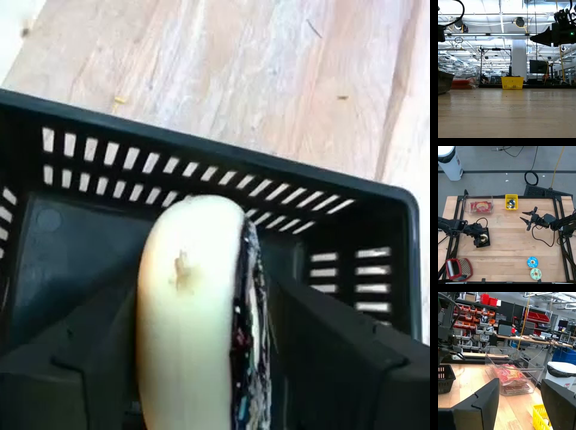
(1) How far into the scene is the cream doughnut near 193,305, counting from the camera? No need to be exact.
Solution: Around 9 centimeters
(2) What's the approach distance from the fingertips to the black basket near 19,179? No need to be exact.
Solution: Around 5 centimeters
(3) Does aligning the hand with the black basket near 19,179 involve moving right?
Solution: No
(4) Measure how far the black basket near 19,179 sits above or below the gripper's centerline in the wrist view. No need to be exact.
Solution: Up by 2 centimeters
